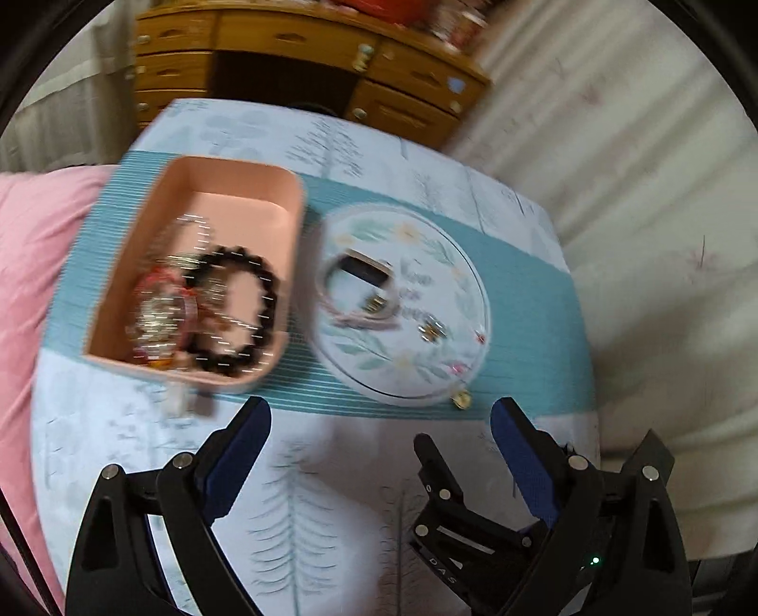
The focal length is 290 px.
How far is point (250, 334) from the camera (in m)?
0.194
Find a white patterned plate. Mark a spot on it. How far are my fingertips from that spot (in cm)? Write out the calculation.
Where the fingertips would meet: pixel (376, 397), depth ≈ 13.1 cm
White patterned plate: pixel (393, 366), depth ≈ 23.3 cm
Ahead = object depth - fingertip depth = 23.3 - 13.1 = 10.2 cm
Right of the fingertips ≈ 1.3 cm
Down from the fingertips ≈ 0.2 cm
Total distance = sqrt(ahead^2 + right^2 + down^2) = sqrt(10.2^2 + 1.3^2 + 0.2^2) = 10.3 cm
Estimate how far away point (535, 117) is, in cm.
45.3
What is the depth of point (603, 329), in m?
0.358
